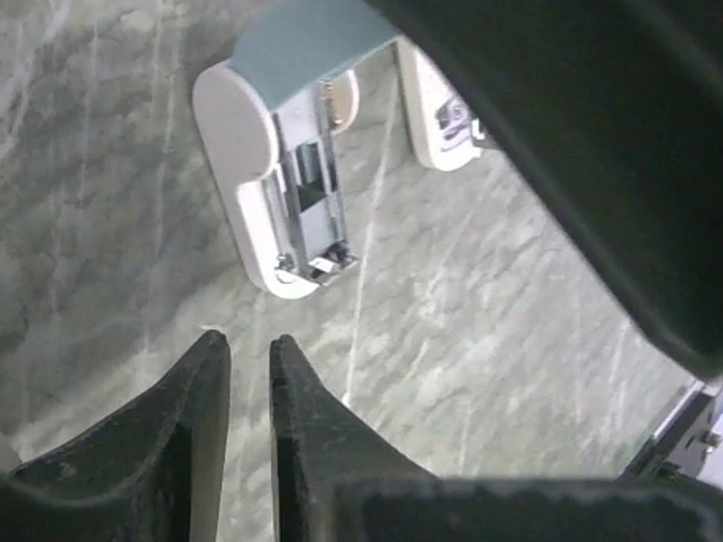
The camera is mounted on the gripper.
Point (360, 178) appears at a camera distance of 20 centimetres.
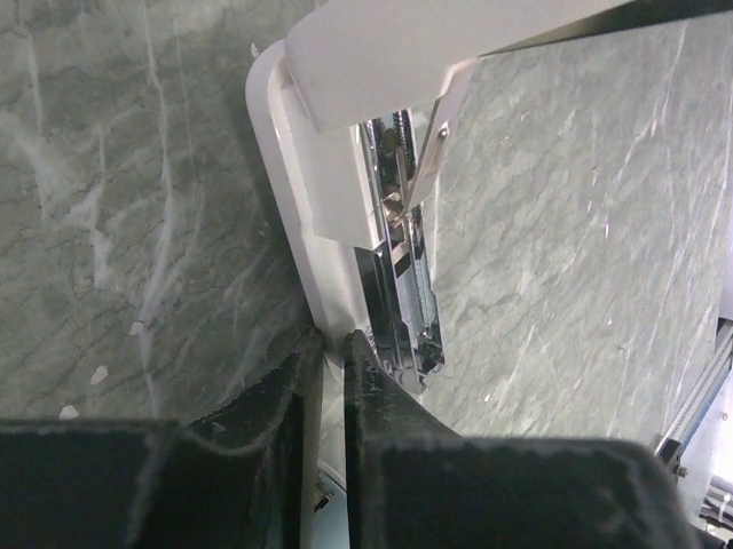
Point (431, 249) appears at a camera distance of 19 centimetres.
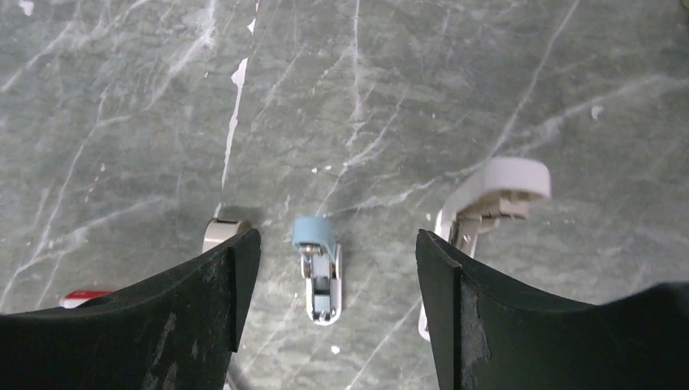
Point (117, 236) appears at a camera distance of 29 centimetres.
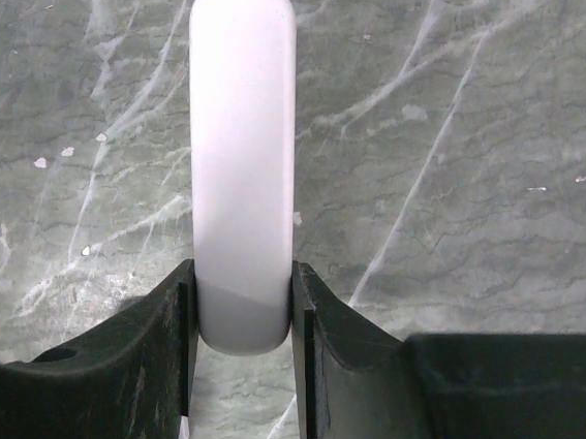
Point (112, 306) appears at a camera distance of 17 centimetres.
